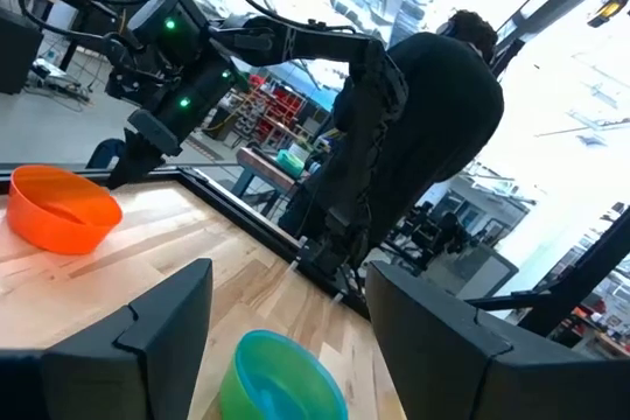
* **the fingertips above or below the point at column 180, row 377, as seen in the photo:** above
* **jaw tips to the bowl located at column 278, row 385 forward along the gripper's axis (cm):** 21
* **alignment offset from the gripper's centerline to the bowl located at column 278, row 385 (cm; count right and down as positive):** [1, 25]
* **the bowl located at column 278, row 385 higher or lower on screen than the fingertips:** lower
